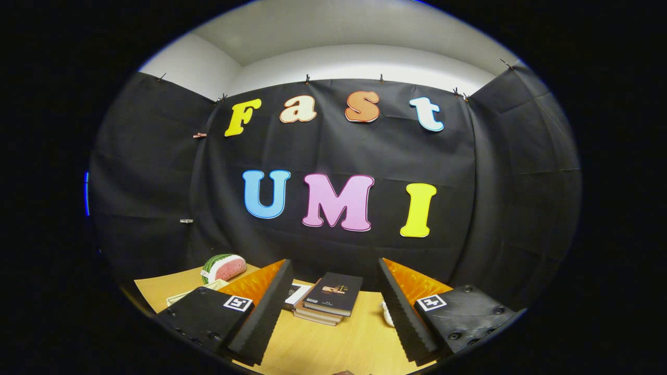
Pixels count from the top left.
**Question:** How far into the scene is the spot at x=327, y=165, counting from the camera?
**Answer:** 89.1 cm

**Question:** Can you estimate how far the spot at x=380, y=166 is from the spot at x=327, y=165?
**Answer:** 27.5 cm

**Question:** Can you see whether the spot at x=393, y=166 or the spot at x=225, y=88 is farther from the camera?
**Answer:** the spot at x=225, y=88

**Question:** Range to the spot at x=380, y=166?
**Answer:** 85.1 cm

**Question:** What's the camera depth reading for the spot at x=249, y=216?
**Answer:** 96.0 cm

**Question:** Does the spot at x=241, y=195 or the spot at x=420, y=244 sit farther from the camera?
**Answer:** the spot at x=241, y=195

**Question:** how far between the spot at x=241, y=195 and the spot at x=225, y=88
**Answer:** 134.3 cm

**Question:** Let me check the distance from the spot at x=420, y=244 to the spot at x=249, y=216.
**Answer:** 101.5 cm

